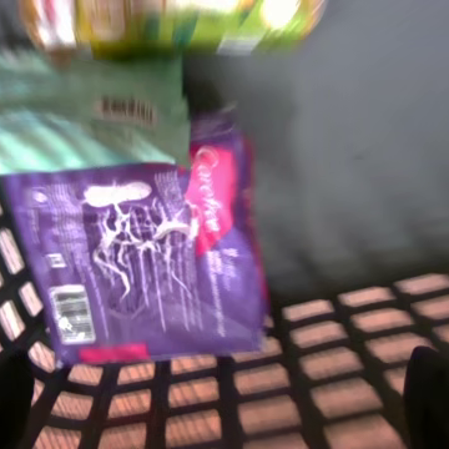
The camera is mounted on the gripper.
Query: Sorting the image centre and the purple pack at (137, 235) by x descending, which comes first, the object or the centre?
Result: The centre.
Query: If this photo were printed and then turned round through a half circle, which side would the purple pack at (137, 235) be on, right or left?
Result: Right.
